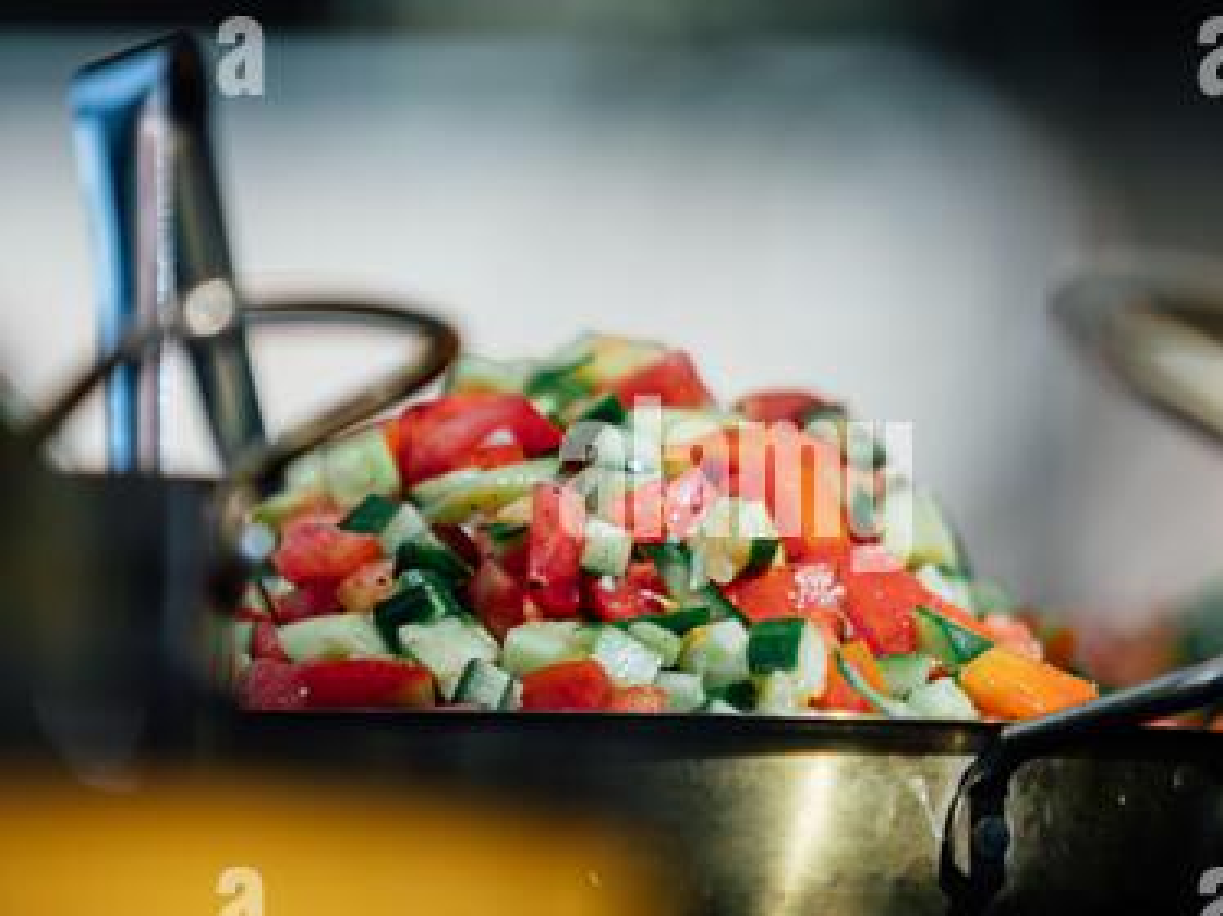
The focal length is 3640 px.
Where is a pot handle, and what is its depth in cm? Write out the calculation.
Location: (289, 443)
Opposite edges: (24, 449), (456, 332)
Apparent size = sqrt((456 - 24)^2 + (449 - 332)^2) = 448 px
True size ≈ 6.8 cm
Depth = focal length * true size / apparent size = 3640 * 6.8 / 448 = 55.2 cm
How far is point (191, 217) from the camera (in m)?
0.59
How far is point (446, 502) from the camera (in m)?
0.56
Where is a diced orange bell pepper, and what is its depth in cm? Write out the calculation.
Location: (1021, 685)
Opposite edges: (963, 678), (1097, 695)
Apparent size = sqrt((1097 - 963)^2 + (695 - 678)^2) = 135 px
True size ≈ 2.0 cm
Depth = focal length * true size / apparent size = 3640 * 2.0 / 135 = 53.9 cm
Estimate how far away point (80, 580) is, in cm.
53.4
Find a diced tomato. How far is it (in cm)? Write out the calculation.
Location: (338, 685)
Opposite edges: (243, 685), (433, 685)
Apparent size = 433 - 243 = 190 px
True size ≈ 2.8 cm
Depth = focal length * true size / apparent size = 3640 * 2.8 / 190 = 53.6 cm
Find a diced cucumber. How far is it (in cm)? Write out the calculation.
Location: (482, 489)
Opposite edges: (423, 505), (557, 469)
Apparent size = sqrt((557 - 423)^2 + (505 - 469)^2) = 139 px
True size ≈ 2.1 cm
Depth = focal length * true size / apparent size = 3640 * 2.1 / 139 = 55.0 cm
